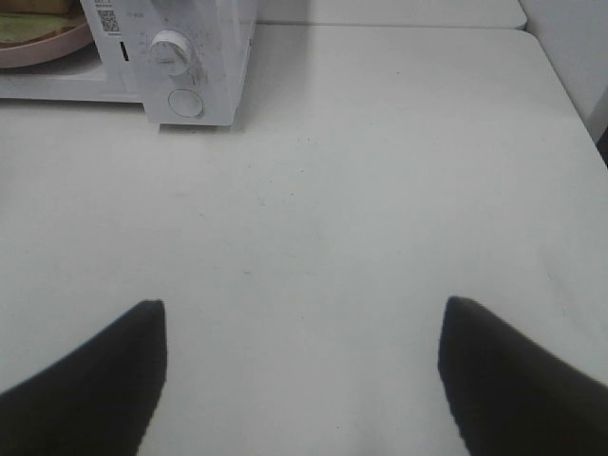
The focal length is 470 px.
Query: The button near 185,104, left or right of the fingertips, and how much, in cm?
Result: Left 11.5 cm
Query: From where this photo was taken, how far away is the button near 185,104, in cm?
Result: 49.8 cm
